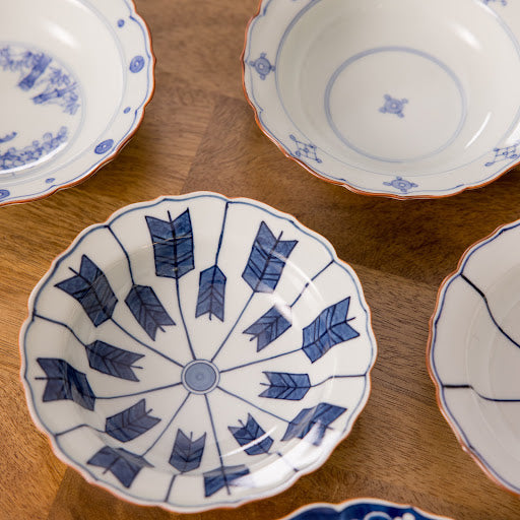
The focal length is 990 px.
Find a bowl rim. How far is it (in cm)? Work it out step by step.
Location: (216, 505)
Endpoints: (21, 365), (375, 352)
Apparent size = √((375 − 21)² + (365 − 352)²) = 354 px
Real size ≈ 14.8 cm
Distance from the camera = focal length × real size ÷ apparent size = 990 × 14.8 ÷ 354 = 41.4 cm
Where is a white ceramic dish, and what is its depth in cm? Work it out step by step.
Location: (197, 351)
Endpoints: (23, 370), (371, 336)
Apparent size = √((371 − 23)² + (370 − 336)²) = 350 px
Real size ≈ 16.0 cm
Distance from the camera = focal length × real size ÷ apparent size = 990 × 16.0 ÷ 350 = 45.3 cm
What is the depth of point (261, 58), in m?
0.52
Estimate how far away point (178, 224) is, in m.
0.47
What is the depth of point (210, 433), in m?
0.45
